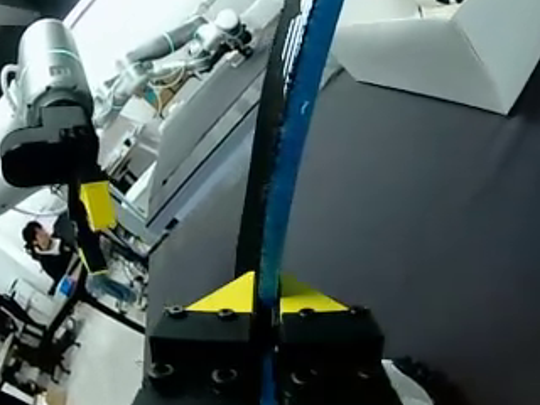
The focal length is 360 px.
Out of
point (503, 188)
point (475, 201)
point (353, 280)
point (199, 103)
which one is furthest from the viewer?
point (199, 103)

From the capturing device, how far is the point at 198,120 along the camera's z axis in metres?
1.645

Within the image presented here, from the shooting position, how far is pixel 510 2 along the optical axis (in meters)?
0.267

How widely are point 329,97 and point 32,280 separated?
5.793 metres

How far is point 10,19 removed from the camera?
288.5 cm

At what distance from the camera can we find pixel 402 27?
0.346 meters

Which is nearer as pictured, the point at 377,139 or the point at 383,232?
the point at 383,232

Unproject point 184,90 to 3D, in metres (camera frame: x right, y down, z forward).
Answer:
(-1.060, -1.364, 4.130)

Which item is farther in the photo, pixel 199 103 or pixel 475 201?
pixel 199 103

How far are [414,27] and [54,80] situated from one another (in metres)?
0.421

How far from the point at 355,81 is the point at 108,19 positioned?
14.242 feet

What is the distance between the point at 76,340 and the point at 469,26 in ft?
15.679

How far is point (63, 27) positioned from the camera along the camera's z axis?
410 mm

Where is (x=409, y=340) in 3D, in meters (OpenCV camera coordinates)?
(0.123, 0.128, 0.287)

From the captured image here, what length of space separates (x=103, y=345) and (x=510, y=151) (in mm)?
3630

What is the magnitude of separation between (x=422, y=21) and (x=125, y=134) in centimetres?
450.7

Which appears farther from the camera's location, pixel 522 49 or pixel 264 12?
pixel 264 12

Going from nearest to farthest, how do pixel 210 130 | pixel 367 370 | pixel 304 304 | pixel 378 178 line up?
pixel 367 370 → pixel 304 304 → pixel 378 178 → pixel 210 130

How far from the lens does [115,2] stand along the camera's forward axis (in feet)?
12.098

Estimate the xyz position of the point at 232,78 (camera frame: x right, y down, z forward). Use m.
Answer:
(-0.188, -0.604, 1.654)

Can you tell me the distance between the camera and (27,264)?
15.161 ft

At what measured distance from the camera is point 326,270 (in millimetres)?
426

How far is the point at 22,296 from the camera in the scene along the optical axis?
451.0 centimetres
